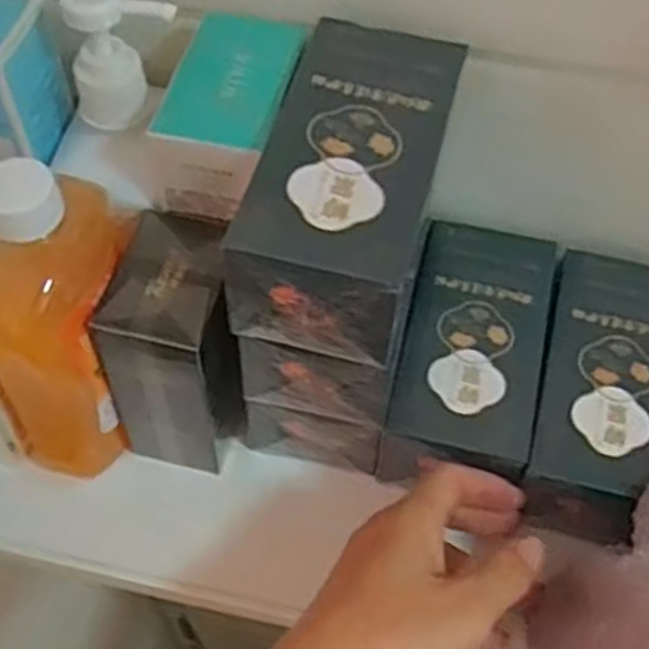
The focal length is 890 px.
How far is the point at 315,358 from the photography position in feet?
1.22

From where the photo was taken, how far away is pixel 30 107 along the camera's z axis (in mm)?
399

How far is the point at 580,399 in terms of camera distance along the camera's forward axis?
1.377 feet

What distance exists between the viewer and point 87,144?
1.329ft

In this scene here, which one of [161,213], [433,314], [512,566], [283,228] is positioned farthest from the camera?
[433,314]

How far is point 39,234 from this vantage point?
348mm

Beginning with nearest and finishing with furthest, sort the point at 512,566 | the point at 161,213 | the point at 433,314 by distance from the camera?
the point at 512,566
the point at 161,213
the point at 433,314

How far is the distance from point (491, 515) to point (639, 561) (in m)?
0.08

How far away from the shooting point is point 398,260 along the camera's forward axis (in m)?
0.32

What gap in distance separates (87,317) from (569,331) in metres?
0.23

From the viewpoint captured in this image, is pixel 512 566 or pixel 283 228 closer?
pixel 283 228

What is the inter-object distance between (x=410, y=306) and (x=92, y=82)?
0.18m

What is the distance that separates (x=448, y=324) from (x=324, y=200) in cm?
13.3

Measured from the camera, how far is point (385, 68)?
1.242 ft

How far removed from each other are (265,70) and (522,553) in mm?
233

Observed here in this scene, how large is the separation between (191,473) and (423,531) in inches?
5.99

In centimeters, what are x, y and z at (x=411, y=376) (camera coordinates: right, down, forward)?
(4.2, 2.5, 42.5)

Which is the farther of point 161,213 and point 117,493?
point 117,493

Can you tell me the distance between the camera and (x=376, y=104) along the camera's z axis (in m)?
0.36

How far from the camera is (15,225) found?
0.34m

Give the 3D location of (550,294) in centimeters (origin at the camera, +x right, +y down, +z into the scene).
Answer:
(11.5, -1.5, 45.4)

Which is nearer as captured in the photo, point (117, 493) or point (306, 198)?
point (306, 198)

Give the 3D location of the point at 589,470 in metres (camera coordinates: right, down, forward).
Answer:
(0.120, 0.066, 0.403)
